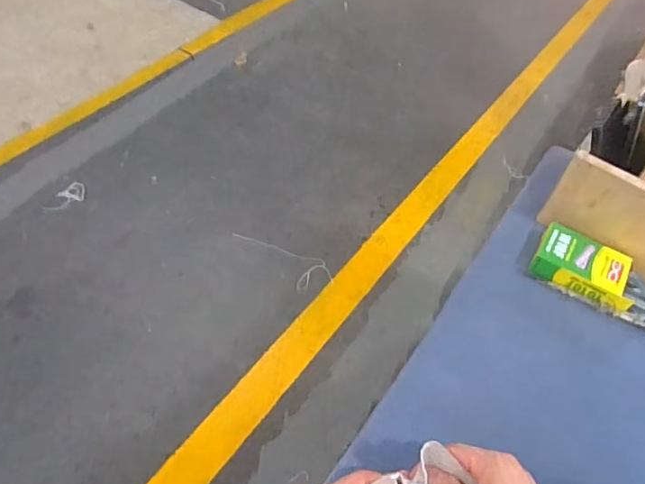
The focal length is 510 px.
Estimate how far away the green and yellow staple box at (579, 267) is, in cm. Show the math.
Edge pixels: (531, 257), (632, 303)
True span ≈ 14.9 cm
Span in pixels = √((632 − 531)² + (303 − 257)²) = 111 px
Distance = focal length × true span ÷ span in pixels = 510 × 14.9 ÷ 111 = 68.5 cm
